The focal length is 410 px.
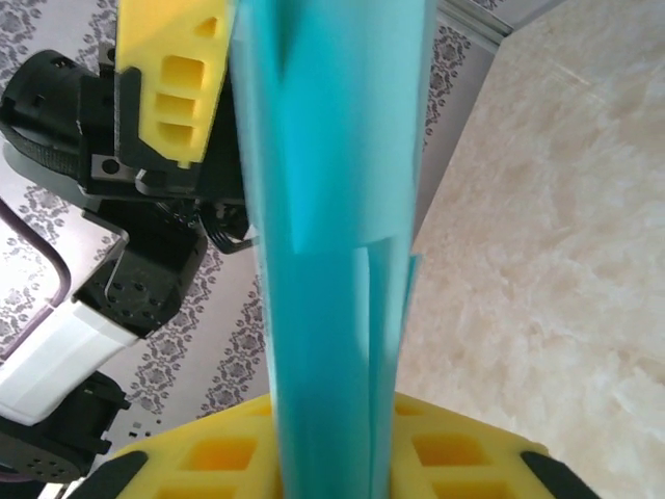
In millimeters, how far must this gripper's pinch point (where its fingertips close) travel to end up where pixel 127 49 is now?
101

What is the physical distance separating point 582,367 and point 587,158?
0.22m

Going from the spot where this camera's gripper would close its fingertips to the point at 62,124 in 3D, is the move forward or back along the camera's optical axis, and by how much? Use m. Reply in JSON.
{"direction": "forward", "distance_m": 0.112}

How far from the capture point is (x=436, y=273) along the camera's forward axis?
2.051ft

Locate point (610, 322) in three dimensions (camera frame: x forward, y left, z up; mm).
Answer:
(325, -223, -55)

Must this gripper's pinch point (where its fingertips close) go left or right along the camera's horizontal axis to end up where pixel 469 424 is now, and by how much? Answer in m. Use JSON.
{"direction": "right", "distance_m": 0.023}

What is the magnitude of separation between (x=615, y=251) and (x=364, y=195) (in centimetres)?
38.1

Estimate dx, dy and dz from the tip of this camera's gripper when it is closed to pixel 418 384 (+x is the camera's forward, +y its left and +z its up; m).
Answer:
(0.459, -0.115, -0.141)

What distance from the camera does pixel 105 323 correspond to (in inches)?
10.91

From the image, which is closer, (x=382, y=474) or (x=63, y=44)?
(x=382, y=474)

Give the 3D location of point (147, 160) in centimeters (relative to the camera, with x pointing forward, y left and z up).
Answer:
(12.8, 5.9, 2.9)

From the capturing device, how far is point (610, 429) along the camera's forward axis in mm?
292

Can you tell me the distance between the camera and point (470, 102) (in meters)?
0.78

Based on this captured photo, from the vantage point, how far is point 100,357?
30.4 cm

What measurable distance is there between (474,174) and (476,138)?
0.262ft

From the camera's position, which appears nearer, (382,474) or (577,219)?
(382,474)

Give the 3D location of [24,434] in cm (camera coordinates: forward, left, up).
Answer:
(35.5, 27.0, -15.8)

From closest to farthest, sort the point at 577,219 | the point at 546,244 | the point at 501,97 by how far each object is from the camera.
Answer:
1. the point at 577,219
2. the point at 546,244
3. the point at 501,97

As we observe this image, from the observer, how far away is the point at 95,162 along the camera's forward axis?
159mm

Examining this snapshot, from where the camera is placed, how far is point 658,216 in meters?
0.32

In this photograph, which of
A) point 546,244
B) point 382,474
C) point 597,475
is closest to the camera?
point 382,474

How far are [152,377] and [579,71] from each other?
0.81 metres

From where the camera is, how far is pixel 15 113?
0.20 metres

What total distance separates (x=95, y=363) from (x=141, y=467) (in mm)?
296

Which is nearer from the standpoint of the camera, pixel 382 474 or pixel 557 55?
pixel 382 474

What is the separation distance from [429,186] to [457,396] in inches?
17.06

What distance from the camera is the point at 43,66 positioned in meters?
0.21
